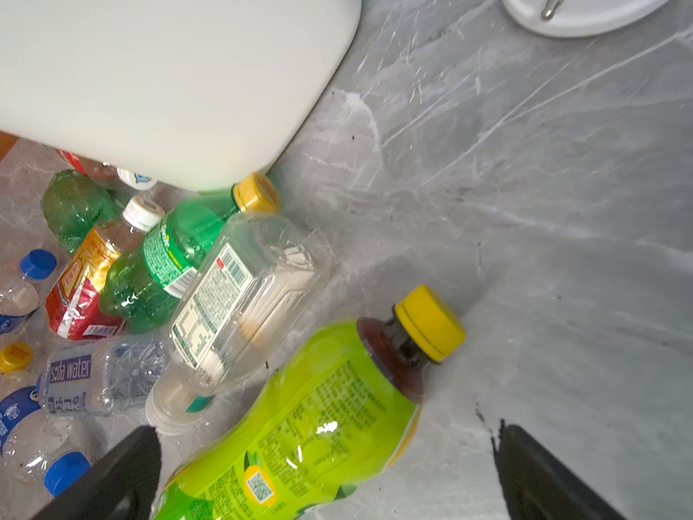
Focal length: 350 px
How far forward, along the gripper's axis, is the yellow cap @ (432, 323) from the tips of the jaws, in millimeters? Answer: 55 millimeters.
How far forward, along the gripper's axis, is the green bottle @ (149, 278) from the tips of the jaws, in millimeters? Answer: 147 millimeters.
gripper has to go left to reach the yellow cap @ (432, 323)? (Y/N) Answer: N.
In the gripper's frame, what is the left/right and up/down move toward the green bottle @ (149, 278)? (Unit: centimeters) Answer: Left by 12.2 centimeters and down by 4.0 centimeters.
